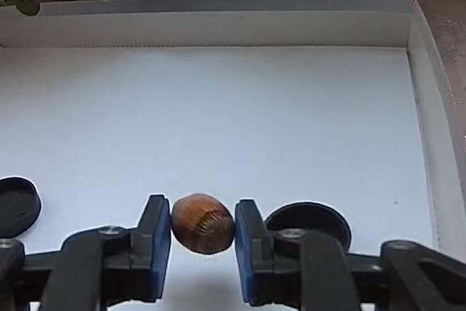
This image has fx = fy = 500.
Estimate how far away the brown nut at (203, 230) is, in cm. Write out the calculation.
Actual span: about 1.6 cm
Edges: (203, 194), (203, 254)
Span in pixels = 254 - 194 = 60 px
Distance = focal length * actual span / span in pixels = 500 * 1.6 / 60 = 13.3 cm
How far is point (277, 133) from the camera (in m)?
0.239
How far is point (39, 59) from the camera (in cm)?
33.2
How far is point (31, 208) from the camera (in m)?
0.208
